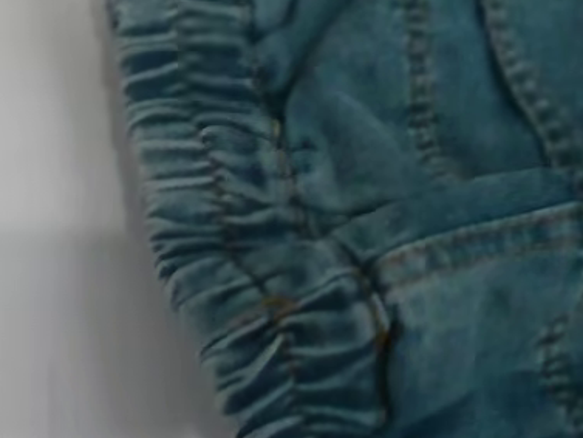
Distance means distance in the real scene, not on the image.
### Give me the direct distance from pixel (518, 234) to pixel (447, 27).
Around 0.089 meters

### quick check: pixel (447, 27) or pixel (518, 234) closer to cam?
Pixel (518, 234)

### Can you tell me which is farther away, pixel (395, 226) or pixel (395, 93)?
Pixel (395, 93)

### How far into the scene is pixel (51, 418), counting from the camera?
Around 0.224 meters

